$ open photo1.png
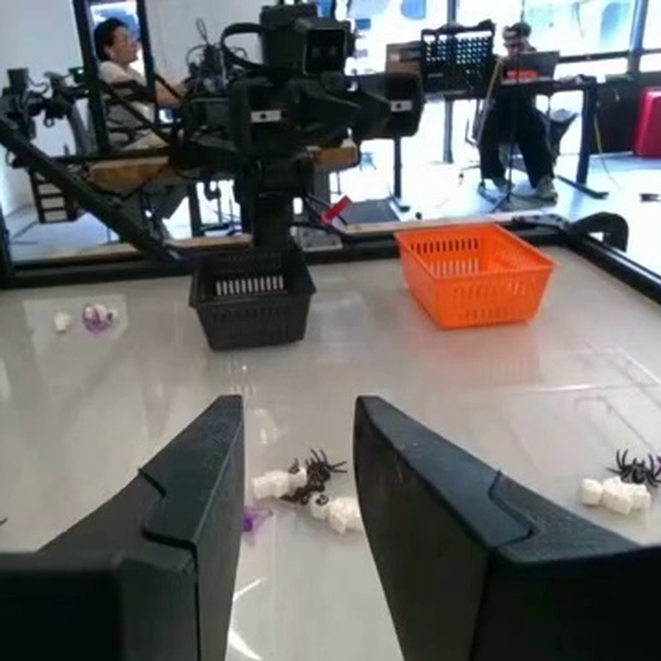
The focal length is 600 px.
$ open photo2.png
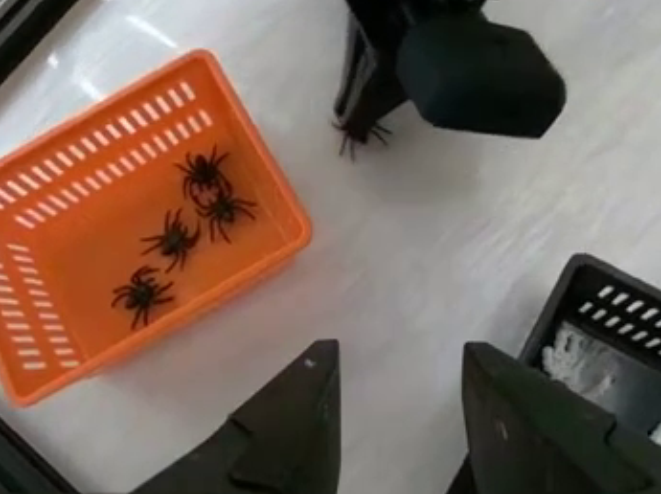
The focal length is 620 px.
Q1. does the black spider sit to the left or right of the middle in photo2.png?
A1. left

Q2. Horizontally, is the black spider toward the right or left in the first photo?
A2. right

